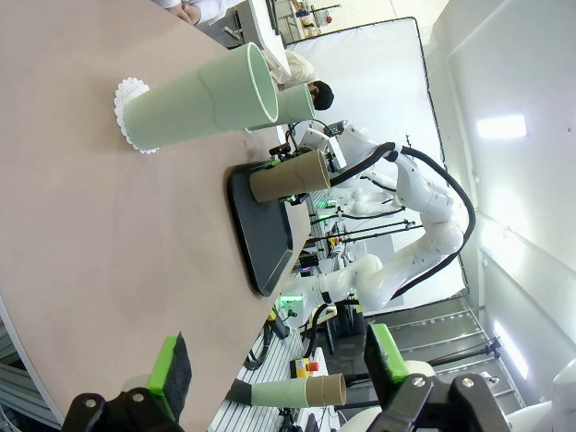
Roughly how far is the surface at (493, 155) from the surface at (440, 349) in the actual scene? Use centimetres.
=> 243.8
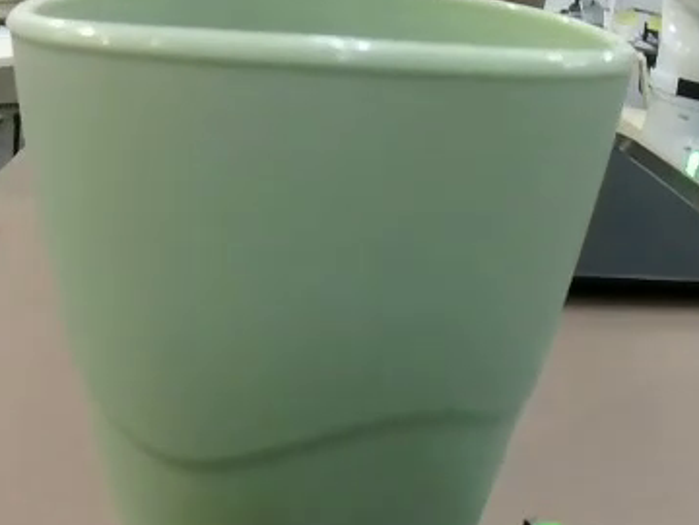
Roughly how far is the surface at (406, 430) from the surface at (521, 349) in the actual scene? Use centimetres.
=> 1.6
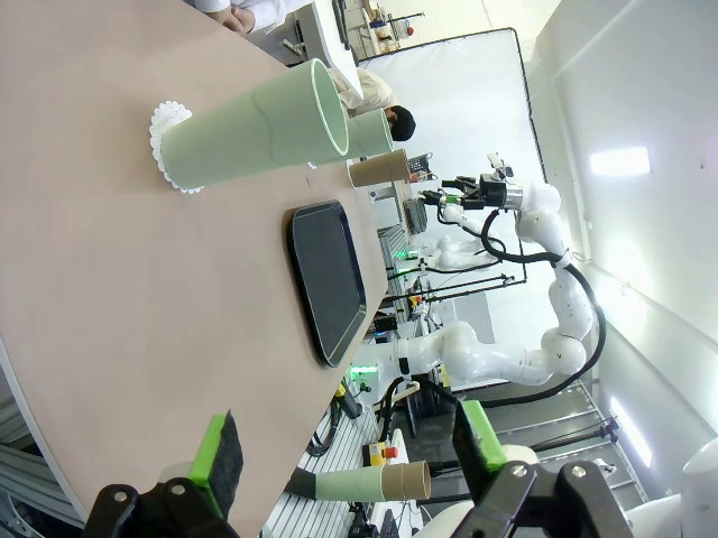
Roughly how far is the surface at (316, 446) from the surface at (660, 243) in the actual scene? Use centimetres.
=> 305.2
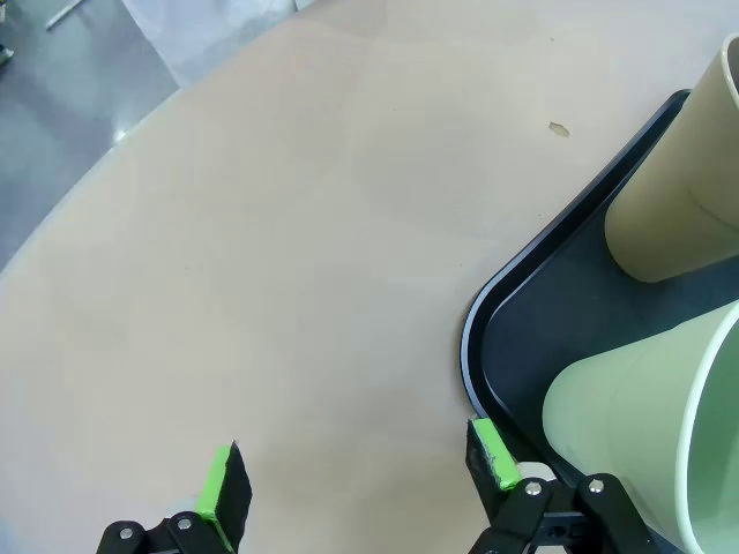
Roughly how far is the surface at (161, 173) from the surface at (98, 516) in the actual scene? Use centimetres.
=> 25.1
